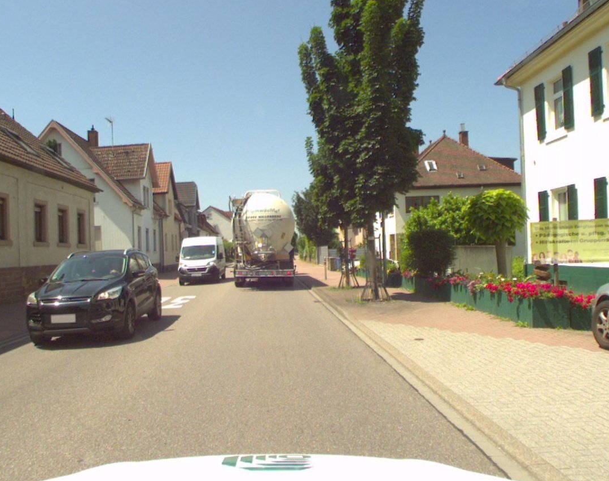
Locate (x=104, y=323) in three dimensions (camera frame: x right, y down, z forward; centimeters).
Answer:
(-362, 146, 948)

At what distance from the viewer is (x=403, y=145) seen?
13819mm

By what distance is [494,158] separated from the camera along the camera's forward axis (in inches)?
1817

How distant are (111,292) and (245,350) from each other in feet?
12.2

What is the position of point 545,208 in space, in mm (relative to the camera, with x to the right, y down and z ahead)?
(8098, -1068, 19491)

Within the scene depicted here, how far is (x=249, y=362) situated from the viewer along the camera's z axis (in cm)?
732

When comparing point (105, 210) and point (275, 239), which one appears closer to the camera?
point (275, 239)

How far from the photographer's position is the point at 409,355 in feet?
25.0

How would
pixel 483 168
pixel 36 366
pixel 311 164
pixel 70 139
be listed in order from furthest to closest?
pixel 483 168 > pixel 70 139 > pixel 311 164 > pixel 36 366

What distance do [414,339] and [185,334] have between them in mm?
4050

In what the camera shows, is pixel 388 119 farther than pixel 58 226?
No

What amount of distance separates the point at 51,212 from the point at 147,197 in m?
17.2

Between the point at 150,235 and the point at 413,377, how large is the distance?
34193mm

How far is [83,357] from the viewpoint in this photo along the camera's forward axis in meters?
8.01

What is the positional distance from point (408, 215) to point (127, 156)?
2133 centimetres

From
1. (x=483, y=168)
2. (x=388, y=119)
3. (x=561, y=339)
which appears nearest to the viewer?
(x=561, y=339)

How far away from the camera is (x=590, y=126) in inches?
661

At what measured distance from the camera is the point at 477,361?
711cm

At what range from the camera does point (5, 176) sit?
1680cm

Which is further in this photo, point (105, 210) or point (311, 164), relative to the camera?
point (105, 210)

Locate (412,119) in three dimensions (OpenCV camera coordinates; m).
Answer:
(2.76, -3.14, 14.85)

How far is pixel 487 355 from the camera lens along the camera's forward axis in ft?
24.3

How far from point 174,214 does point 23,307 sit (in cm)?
3257
